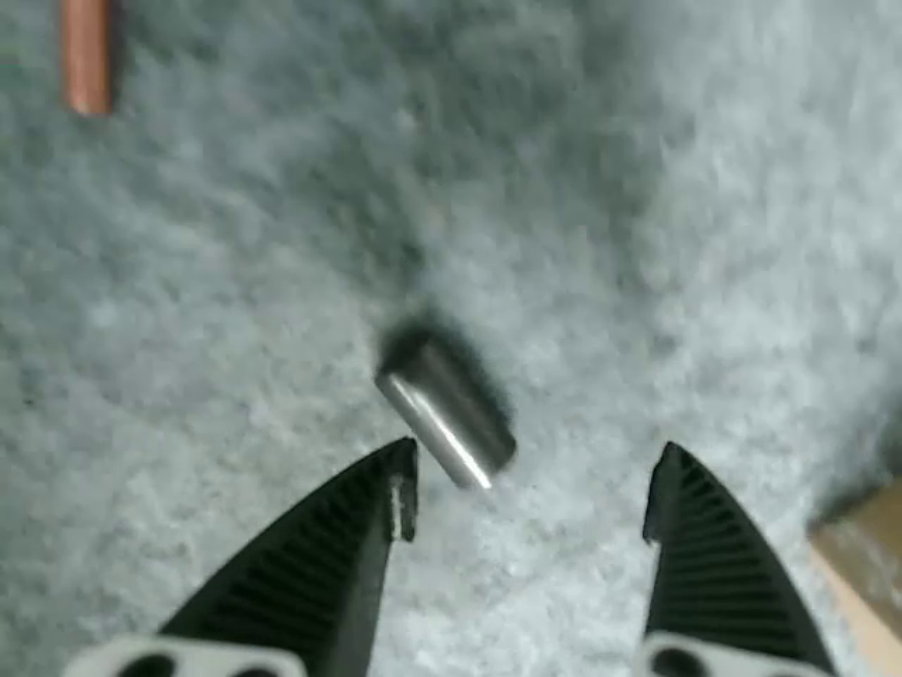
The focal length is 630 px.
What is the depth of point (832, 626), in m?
0.179
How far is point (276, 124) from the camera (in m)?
0.131
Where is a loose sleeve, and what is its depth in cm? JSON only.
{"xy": [444, 409], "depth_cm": 13.9}
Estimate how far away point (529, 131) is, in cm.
13.5
